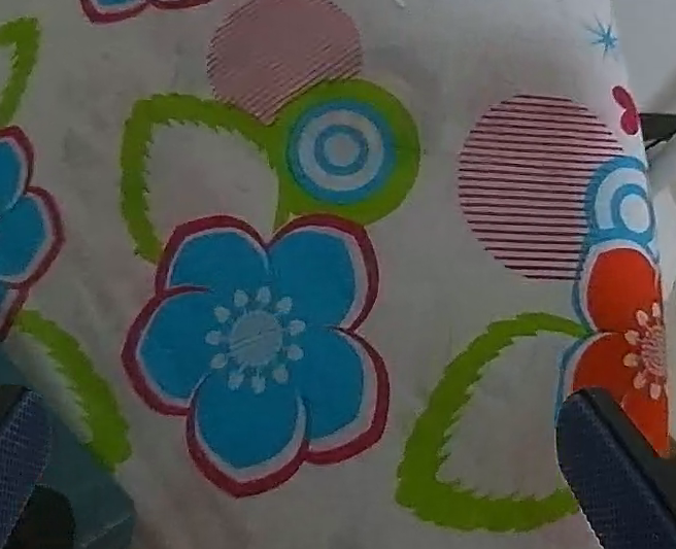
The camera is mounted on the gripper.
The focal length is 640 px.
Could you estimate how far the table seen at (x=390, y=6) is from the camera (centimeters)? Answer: 21.4 centimeters
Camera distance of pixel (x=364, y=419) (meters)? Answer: 0.181 meters
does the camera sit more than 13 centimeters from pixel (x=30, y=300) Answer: yes
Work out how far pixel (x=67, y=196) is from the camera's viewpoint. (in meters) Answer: 0.203 meters
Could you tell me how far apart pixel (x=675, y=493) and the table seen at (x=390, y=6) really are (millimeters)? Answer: 189 millimeters
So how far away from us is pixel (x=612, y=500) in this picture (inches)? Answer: 3.6 inches
